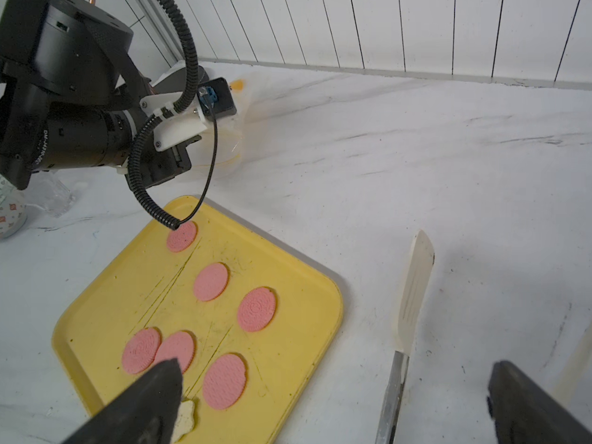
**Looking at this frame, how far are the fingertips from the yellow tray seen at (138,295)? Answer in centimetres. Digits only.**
37.5

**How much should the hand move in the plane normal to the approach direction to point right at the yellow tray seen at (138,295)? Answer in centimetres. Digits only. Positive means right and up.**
(-23.9, -17.9)

